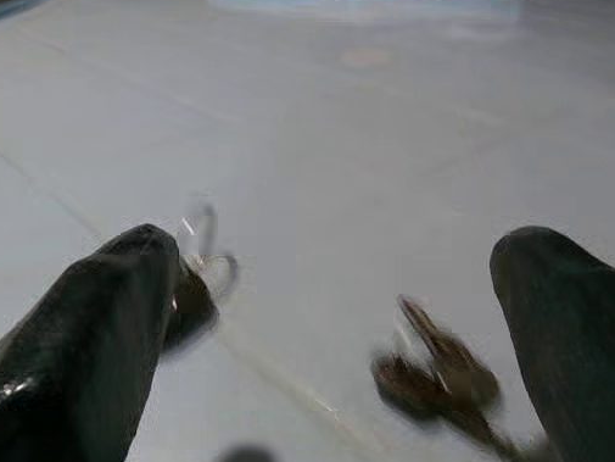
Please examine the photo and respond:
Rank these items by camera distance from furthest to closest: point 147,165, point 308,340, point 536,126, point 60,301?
point 536,126 → point 147,165 → point 308,340 → point 60,301

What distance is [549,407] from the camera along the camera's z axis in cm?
8.2

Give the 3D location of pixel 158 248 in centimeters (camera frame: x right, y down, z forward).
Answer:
(-2.8, 0.3, 9.2)

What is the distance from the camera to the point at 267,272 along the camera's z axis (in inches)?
7.50

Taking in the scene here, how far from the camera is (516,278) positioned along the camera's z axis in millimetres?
93

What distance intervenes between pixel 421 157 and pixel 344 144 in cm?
4.5

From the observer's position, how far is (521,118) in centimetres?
32.6

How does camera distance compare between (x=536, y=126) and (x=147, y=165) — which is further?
(x=536, y=126)

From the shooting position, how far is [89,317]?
0.212 feet

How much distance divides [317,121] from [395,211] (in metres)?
0.111

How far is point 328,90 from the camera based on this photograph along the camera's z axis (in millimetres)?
364

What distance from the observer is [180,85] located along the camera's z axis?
365mm

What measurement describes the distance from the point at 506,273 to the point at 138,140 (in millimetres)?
241

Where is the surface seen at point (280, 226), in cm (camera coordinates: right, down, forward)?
(-1.2, -0.2, 21.6)

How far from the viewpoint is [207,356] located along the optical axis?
0.513 ft

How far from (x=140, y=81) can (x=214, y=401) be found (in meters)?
0.301

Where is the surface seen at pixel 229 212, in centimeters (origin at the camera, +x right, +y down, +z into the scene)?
(-3.6, -0.8, 22.3)

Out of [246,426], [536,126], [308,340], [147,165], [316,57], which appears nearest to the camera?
[246,426]

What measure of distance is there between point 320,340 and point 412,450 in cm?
4.5

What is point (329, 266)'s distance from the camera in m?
0.194

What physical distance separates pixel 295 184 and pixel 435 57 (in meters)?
0.262

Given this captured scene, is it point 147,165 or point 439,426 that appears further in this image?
point 147,165

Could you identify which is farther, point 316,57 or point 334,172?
point 316,57
